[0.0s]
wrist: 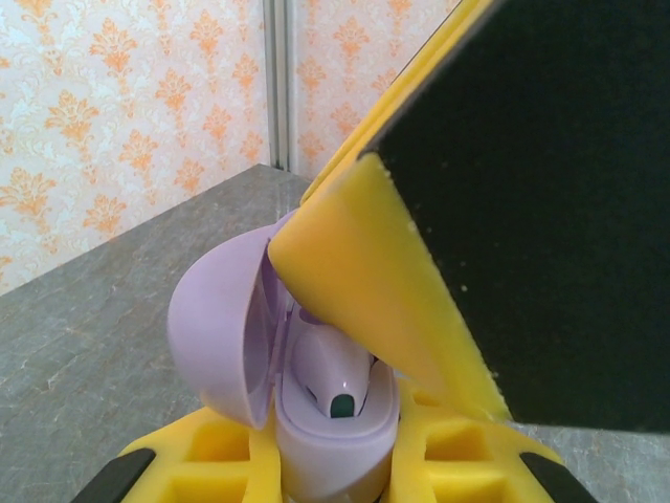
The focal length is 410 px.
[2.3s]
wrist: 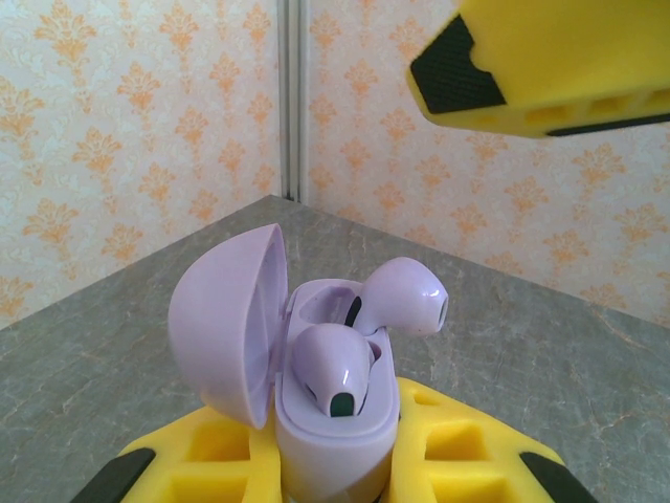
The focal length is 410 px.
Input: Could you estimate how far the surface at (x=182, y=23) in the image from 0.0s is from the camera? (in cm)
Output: Around 53.0 centimeters.
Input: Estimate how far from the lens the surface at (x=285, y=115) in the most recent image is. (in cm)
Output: Around 72.6 centimeters.
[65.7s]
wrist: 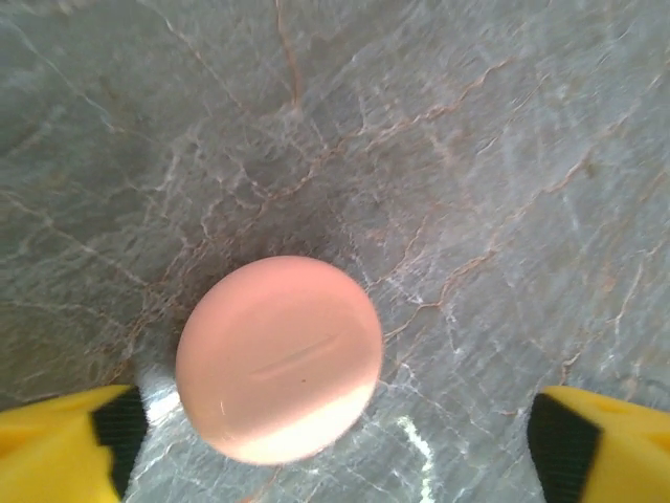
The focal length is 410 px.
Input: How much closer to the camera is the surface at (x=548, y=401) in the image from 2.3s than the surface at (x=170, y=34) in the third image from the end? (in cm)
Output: 12.2 centimeters.
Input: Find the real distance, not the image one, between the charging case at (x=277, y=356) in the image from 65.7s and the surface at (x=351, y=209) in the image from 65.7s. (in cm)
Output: Around 4.6 centimeters.
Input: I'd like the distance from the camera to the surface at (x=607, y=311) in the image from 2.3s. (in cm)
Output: Around 52.4 centimeters.
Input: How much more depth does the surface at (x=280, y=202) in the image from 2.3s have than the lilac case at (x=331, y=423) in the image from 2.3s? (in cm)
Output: Around 69.2 centimeters.
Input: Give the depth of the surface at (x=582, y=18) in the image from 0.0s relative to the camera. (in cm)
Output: Around 2.8 centimeters.
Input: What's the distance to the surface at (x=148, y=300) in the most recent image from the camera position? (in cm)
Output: Around 9.1 centimeters.
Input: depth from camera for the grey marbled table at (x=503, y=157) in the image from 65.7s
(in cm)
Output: Around 14.2 centimeters.
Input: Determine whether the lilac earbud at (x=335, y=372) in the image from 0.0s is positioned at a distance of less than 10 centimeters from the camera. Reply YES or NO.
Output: YES.
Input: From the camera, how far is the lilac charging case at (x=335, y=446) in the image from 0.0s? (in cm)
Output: Around 5.7 centimeters.
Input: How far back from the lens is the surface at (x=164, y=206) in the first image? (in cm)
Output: Around 60.4 centimeters.
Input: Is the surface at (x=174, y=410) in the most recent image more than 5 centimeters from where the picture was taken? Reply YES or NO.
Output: YES.
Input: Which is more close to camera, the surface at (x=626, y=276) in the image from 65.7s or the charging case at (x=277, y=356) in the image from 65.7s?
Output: The charging case at (x=277, y=356) in the image from 65.7s.
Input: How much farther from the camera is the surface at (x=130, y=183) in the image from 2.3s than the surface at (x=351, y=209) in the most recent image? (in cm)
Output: 41.8 centimeters.
